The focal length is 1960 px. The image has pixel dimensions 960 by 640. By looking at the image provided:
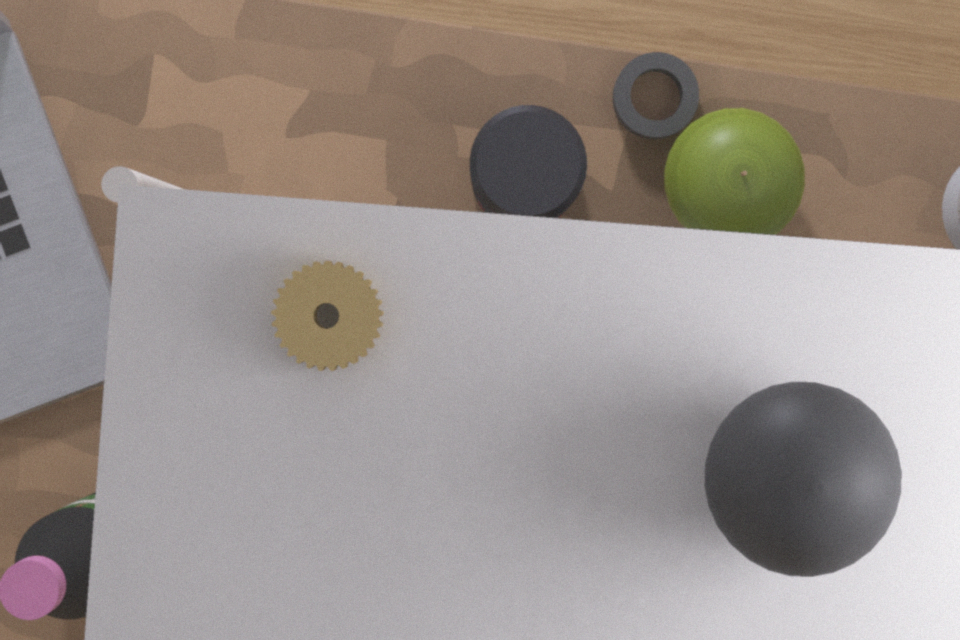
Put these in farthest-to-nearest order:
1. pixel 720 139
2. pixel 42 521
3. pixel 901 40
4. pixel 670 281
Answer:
pixel 901 40, pixel 720 139, pixel 42 521, pixel 670 281

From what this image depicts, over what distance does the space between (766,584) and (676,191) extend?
19.05 inches

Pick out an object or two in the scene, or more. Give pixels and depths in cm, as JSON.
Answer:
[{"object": "ball", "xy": [803, 479], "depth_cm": 63.7}, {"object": "can", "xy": [527, 163], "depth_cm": 109.1}]

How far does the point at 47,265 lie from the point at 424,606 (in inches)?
22.51

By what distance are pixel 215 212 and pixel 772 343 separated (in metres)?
0.205

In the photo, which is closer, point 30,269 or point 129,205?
point 129,205

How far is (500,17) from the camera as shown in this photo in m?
2.129

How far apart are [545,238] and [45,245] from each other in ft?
1.896

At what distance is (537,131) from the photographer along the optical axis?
1.091 meters

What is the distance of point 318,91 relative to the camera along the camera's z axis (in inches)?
47.76

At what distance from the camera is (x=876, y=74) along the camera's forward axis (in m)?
2.128

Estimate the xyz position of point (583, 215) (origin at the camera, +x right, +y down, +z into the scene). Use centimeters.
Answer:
(6.4, -6.5, 121.3)

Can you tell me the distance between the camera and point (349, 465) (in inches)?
27.73

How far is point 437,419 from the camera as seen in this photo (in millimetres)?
704

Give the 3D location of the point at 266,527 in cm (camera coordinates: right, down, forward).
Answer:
(-7.7, 7.5, 70.5)

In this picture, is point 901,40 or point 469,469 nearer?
point 469,469

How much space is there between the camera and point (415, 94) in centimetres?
121.3

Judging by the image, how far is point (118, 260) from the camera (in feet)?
2.310
